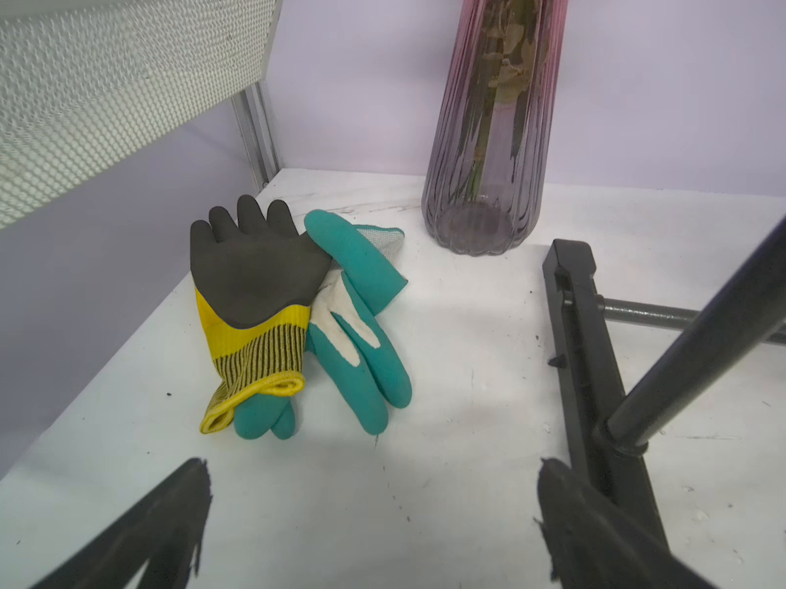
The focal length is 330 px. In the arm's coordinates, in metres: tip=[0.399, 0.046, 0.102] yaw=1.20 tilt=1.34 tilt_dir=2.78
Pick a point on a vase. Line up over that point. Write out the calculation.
Vase: pixel (489, 153)
Where the gripper would land: (388, 562)
Error right in the image ≈ 0.084 m
Error up in the image ≈ 0.205 m
Image right, in the arm's axes = (cos(yaw), sin(yaw)) = (cos(1.20), sin(1.20)) = (0.362, 0.932)
Image up, in the arm's axes = (-sin(yaw), cos(yaw)) = (-0.932, 0.362)
Move = error right × image right + error up × image up = 0.084 × (0.362, 0.932) + 0.205 × (-0.932, 0.362) = (-0.161, 0.152) m
Target = tip + move = (0.399, 0.046) + (-0.161, 0.152) = (0.238, 0.198) m
Distance to move = √((-0.161)² + 0.152²) = 0.221 m
Lined up before the move (within 0.02 m)? 0.221 ≥ 0.02, so no
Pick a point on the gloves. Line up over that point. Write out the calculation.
Gloves: pixel (270, 305)
Where the gripper would land: (388, 562)
Error right in the image ≈ -0.074 m
Error up in the image ≈ 0.125 m
Image right, in the arm's axes = (cos(yaw), sin(yaw)) = (cos(1.20), sin(1.20)) = (0.362, 0.932)
Image up, in the arm's axes = (-sin(yaw), cos(yaw)) = (-0.932, 0.362)
Move = error right × image right + error up × image up = -0.074 × (0.362, 0.932) + 0.125 × (-0.932, 0.362) = (-0.143, -0.024) m
Target = tip + move = (0.399, 0.046) + (-0.143, -0.024) = (0.256, 0.022) m
Distance to move = √((-0.143)² + (-0.024)²) = 0.145 m
Lined up before the move (within 0.02 m)? 0.145 ≥ 0.02, so no
